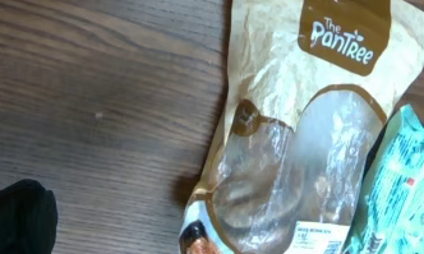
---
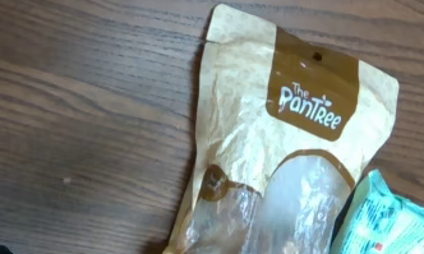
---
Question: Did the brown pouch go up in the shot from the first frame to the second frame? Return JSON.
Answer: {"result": "no"}

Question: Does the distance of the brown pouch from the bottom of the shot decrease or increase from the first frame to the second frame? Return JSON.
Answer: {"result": "decrease"}

